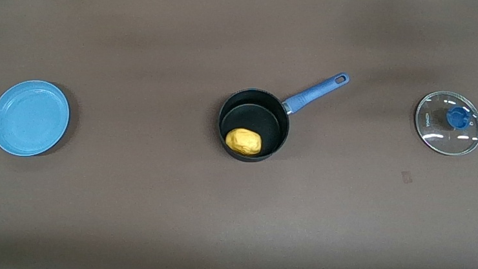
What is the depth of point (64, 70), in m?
1.133
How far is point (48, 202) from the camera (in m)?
1.021
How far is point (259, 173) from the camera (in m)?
1.045
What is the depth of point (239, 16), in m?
1.185
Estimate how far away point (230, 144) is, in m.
1.021
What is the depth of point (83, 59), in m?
1.145
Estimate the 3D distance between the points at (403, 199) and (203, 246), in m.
0.500
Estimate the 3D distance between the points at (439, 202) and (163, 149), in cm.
68.9
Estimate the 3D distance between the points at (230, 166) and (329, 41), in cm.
44.4
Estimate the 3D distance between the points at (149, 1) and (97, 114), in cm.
35.4
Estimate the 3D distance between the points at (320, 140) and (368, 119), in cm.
14.0
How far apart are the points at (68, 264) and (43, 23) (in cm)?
64.0
